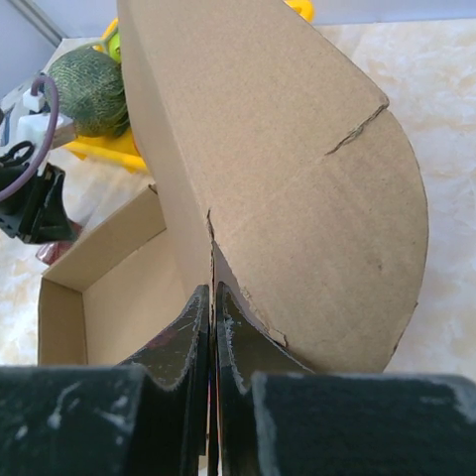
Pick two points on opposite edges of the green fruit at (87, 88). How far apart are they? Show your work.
Physical size ≈ 11.6 cm
Opposite edges: (80, 49), (96, 136)
Apparent size = √((96 - 80)² + (136 - 49)²) = 88 px
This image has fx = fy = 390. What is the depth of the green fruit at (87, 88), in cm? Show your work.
Depth = focal length · physical size / apparent size = 390 · 11.6 / 88 = 51.4 cm
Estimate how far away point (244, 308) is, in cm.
11.8
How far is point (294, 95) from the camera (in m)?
0.141
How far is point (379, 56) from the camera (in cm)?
43.4
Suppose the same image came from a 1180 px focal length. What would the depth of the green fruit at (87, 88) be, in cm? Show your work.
Depth = focal length · physical size / apparent size = 1180 · 11.6 / 88 = 155.5 cm
